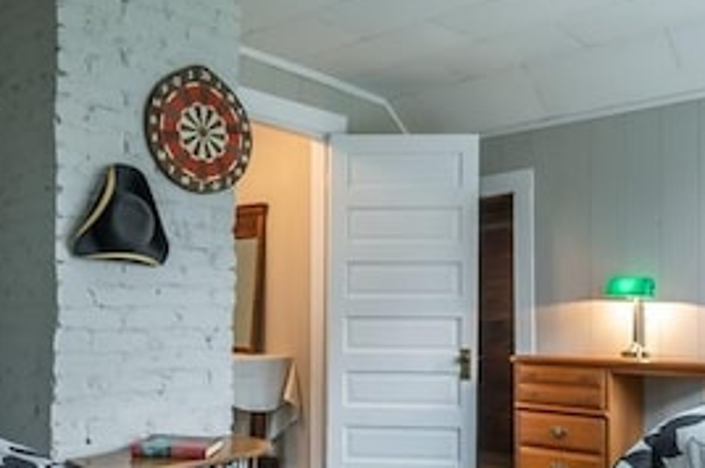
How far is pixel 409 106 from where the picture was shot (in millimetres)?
4982

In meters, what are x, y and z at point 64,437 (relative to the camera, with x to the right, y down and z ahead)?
(-0.98, 0.72, 2.56)

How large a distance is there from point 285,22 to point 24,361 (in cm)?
208

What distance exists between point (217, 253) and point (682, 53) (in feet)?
8.72

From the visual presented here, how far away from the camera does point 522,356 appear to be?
406cm

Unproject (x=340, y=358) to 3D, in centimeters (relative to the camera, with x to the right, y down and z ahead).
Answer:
(-5, 77, 430)

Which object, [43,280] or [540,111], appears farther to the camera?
[540,111]

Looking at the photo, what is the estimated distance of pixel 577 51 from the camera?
407 cm

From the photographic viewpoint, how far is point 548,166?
4497 mm

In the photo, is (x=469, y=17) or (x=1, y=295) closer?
(x=1, y=295)

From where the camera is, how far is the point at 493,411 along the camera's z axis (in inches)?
184

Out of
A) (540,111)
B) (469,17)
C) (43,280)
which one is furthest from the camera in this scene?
(540,111)

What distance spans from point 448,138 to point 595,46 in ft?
3.23

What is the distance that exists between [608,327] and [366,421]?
1.55m

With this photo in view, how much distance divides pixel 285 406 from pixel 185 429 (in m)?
1.84

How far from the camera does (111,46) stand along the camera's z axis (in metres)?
2.82

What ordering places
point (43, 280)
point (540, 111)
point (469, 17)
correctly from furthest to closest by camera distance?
1. point (540, 111)
2. point (469, 17)
3. point (43, 280)

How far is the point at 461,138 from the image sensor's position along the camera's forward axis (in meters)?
4.35

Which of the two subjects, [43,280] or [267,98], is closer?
[43,280]

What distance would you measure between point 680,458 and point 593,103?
9.58 ft

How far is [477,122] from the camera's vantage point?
4783 millimetres

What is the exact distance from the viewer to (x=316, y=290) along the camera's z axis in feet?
14.9

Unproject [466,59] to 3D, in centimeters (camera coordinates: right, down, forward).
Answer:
(70, -102, 429)
